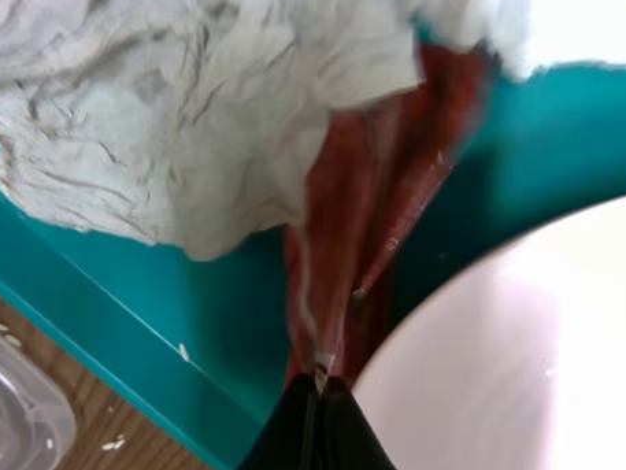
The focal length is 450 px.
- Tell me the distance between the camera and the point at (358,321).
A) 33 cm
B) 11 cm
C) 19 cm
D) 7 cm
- B) 11 cm
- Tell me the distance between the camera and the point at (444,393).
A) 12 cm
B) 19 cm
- A) 12 cm
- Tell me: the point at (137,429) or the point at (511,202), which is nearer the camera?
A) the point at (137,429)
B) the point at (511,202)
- B) the point at (511,202)
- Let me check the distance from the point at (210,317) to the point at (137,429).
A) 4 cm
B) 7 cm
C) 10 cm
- B) 7 cm
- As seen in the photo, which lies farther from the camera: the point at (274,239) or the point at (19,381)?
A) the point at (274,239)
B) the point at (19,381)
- B) the point at (19,381)
